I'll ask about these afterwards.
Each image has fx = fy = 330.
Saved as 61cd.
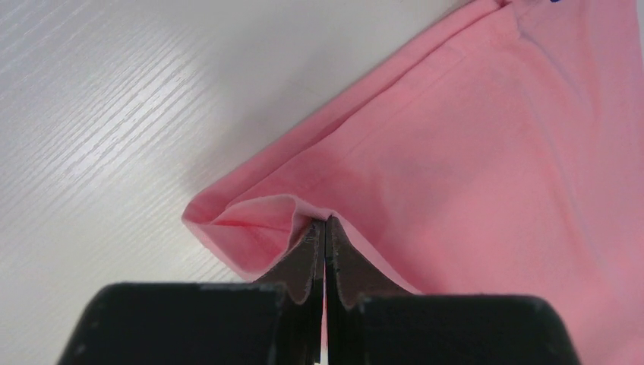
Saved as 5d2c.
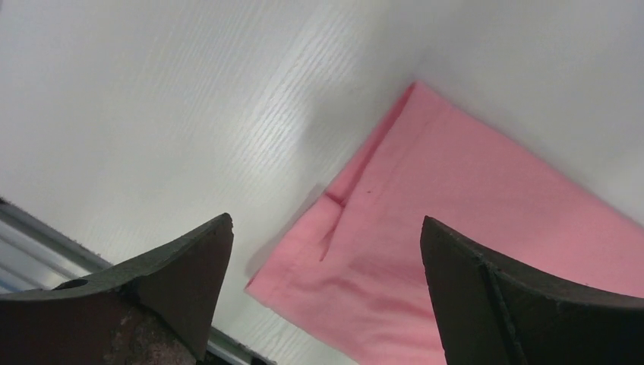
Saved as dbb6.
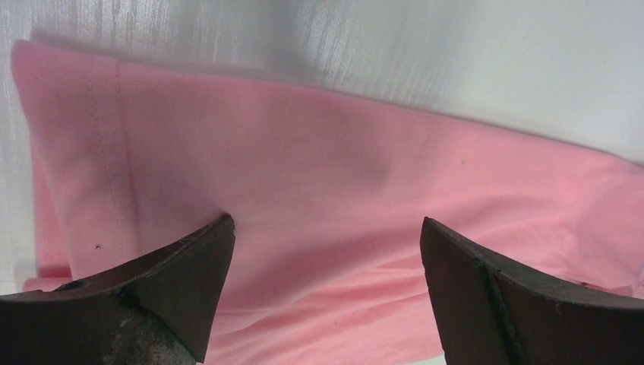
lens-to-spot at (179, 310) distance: 3.7 inches
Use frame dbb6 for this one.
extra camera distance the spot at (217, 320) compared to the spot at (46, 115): 2.9 inches
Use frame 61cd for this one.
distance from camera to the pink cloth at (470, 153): 9.5 inches
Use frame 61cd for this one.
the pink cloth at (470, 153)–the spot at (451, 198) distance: 1.4 inches
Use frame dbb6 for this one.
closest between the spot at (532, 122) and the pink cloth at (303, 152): the pink cloth at (303, 152)
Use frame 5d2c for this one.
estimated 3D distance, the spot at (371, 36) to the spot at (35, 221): 11.6 inches
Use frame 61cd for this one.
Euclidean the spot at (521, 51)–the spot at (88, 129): 10.8 inches
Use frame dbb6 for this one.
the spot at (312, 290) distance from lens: 7.6 inches
